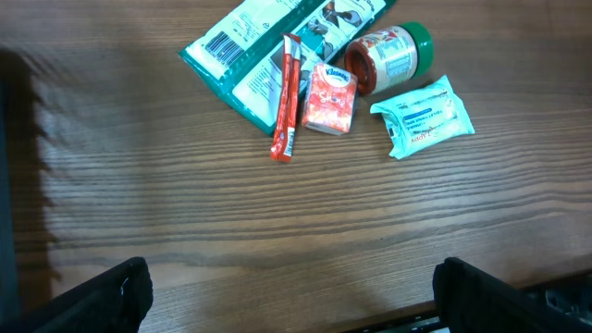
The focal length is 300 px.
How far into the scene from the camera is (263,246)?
337mm

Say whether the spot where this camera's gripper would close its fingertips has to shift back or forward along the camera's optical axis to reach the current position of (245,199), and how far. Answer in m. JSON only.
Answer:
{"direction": "forward", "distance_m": 0.246}

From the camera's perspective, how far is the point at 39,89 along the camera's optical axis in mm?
319

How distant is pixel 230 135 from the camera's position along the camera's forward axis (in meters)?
0.348

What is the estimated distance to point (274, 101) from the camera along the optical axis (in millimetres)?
348

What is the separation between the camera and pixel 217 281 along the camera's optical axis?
0.323 metres

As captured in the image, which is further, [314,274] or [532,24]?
[532,24]

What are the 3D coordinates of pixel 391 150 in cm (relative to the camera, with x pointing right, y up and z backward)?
(12.1, 2.1, -38.2)

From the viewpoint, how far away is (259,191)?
34.5 centimetres

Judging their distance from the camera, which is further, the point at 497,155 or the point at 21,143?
the point at 497,155

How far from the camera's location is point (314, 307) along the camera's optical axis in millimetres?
337

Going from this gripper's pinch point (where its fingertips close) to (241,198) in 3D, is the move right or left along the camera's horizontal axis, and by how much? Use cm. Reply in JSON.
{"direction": "left", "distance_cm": 6.1}

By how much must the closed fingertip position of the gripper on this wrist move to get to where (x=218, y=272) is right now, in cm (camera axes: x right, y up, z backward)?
(-8.4, -8.0, -22.9)

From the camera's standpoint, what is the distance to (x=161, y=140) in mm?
334

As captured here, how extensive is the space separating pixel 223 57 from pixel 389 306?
349 mm

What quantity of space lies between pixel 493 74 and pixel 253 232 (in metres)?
0.402

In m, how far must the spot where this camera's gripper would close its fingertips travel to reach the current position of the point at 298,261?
0.257

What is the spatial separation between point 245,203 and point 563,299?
1.341ft

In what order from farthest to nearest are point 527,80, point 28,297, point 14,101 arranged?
1. point 527,80
2. point 14,101
3. point 28,297

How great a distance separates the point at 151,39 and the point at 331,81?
0.217 metres

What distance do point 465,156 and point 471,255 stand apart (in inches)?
5.08

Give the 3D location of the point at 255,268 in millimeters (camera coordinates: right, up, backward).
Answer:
(-46, -112, -332)

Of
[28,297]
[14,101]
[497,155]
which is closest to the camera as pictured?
[28,297]

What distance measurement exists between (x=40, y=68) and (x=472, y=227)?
0.543m

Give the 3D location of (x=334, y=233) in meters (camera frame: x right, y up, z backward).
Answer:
(0.044, -0.078, -0.354)

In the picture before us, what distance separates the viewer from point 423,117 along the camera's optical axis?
365mm

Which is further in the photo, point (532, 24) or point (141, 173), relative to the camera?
point (532, 24)
